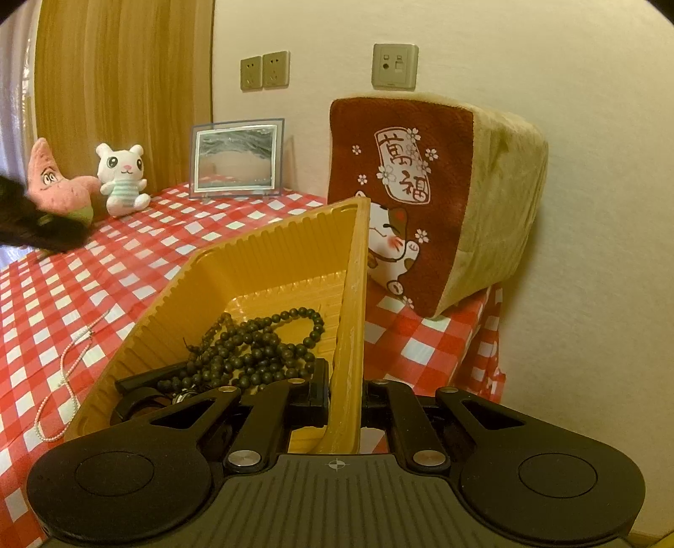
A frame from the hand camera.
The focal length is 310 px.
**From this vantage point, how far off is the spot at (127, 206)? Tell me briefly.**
Its depth is about 57.5 centimetres.

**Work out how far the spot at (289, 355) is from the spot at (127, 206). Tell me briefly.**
Best guess: 61.3 centimetres.

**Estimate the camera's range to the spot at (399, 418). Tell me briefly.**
About 7.3 centimetres.

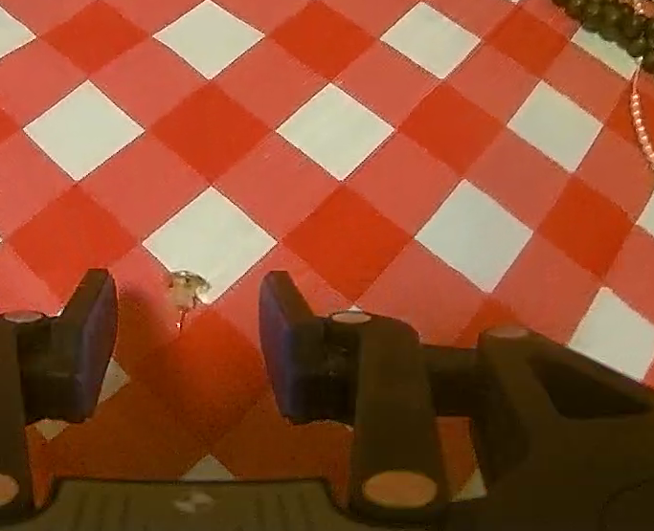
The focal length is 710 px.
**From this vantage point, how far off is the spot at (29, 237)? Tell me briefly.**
Its depth is about 18.8 centimetres.

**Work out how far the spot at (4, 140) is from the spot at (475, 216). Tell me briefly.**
Best guess: 14.5 centimetres.

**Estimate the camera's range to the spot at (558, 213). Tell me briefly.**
About 21.5 centimetres.

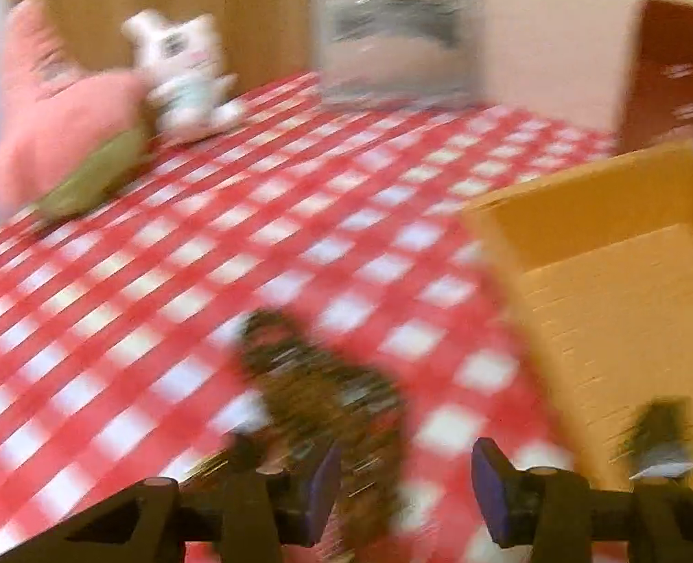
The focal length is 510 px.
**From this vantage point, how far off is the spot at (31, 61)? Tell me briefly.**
Its depth is about 42.9 centimetres.

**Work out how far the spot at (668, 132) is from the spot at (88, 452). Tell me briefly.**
Best guess: 54.1 centimetres.

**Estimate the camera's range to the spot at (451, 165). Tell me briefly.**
About 53.8 centimetres.

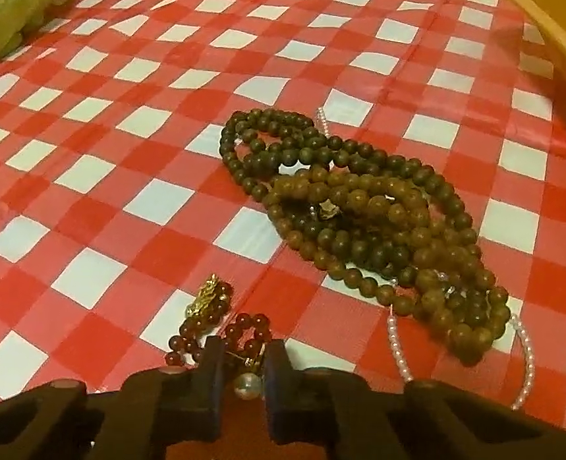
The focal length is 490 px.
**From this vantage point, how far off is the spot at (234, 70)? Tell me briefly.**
Its depth is about 32.2 centimetres.

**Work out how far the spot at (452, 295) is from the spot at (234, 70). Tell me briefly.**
Best guess: 22.4 centimetres.

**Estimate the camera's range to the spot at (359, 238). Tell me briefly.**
About 20.3 centimetres.

